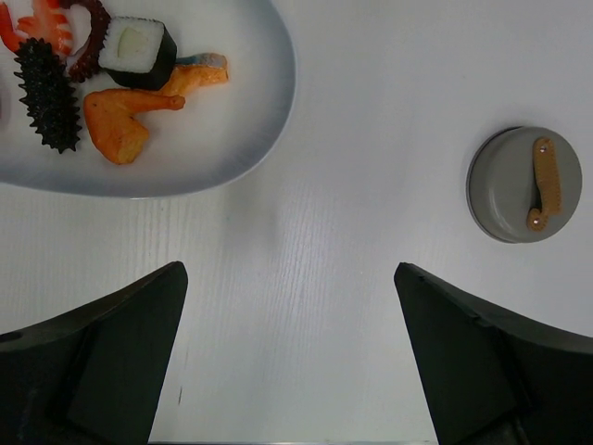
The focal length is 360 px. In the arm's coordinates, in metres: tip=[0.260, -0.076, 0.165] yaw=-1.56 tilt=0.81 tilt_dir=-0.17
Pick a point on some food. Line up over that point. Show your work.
Food: pixel (139, 55)
Going straight down, the gripper lands at: (260, 234)
Offset right in the picture ≈ -0.086 m
Offset up in the picture ≈ 0.124 m
Picture right, in the arm's axes = (cos(yaw), sin(yaw)) = (cos(-1.56), sin(-1.56)) = (0.011, -1.000)
Picture up, in the arm's axes = (-sin(yaw), cos(yaw)) = (1.000, 0.011)
Move = offset right × picture right + offset up × picture up = -0.086 × (0.011, -1.000) + 0.124 × (1.000, 0.011) = (0.123, 0.087) m
Target = tip + move = (0.260, -0.076) + (0.123, 0.087) = (0.383, 0.011) m
Length of the move = √(0.123² + 0.087²) = 0.151 m
Already lined up (within 0.02 m)? 0.151 ≥ 0.02, so no
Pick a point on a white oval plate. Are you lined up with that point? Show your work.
White oval plate: pixel (202, 146)
Going straight down, the gripper lands at: (260, 234)
Offset right in the picture ≈ -0.046 m
Offset up in the picture ≈ 0.070 m
Picture right, in the arm's axes = (cos(yaw), sin(yaw)) = (cos(-1.56), sin(-1.56)) = (0.011, -1.000)
Picture up, in the arm's axes = (-sin(yaw), cos(yaw)) = (1.000, 0.011)
Move = offset right × picture right + offset up × picture up = -0.046 × (0.011, -1.000) + 0.070 × (1.000, 0.011) = (0.069, 0.047) m
Target = tip + move = (0.260, -0.076) + (0.069, 0.047) = (0.329, -0.029) m
Length of the move = √(0.069² + 0.047²) = 0.083 m
Lined up (within 0.02 m)? 0.083 ≥ 0.02, so no
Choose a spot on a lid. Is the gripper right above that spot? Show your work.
Lid: pixel (525, 175)
Going straight down, the gripper lands at: (260, 234)
Offset right in the picture ≈ 0.231 m
Offset up in the picture ≈ 0.054 m
Picture right, in the arm's axes = (cos(yaw), sin(yaw)) = (cos(-1.56), sin(-1.56)) = (0.011, -1.000)
Picture up, in the arm's axes = (-sin(yaw), cos(yaw)) = (1.000, 0.011)
Move = offset right × picture right + offset up × picture up = 0.231 × (0.011, -1.000) + 0.054 × (1.000, 0.011) = (0.057, -0.230) m
Target = tip + move = (0.260, -0.076) + (0.057, -0.230) = (0.317, -0.306) m
Length of the move = √(0.057² + (-0.230)²) = 0.237 m
Lined up (within 0.02 m)? 0.237 ≥ 0.02, so no
